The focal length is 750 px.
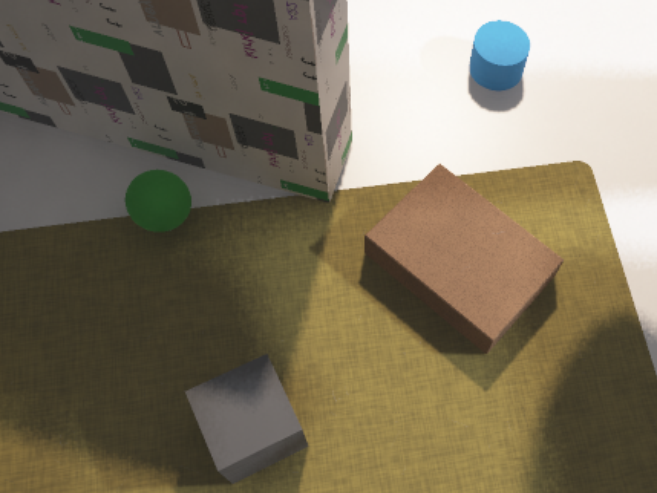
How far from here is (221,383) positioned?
0.420 m

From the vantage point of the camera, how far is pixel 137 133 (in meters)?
0.521

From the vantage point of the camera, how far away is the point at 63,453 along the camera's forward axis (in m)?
0.456

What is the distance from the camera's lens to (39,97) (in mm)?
521

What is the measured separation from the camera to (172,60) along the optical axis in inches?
16.89

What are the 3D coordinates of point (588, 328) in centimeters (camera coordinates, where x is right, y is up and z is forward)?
(16.9, -5.3, 47.0)

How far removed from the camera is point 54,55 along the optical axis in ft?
1.534

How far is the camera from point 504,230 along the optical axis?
473 mm

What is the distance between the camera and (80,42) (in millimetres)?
445

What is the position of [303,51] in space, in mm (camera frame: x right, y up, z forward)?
(-11, 97, 381)

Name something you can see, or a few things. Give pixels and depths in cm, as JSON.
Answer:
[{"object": "cylinder", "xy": [498, 55], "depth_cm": 53.3}]
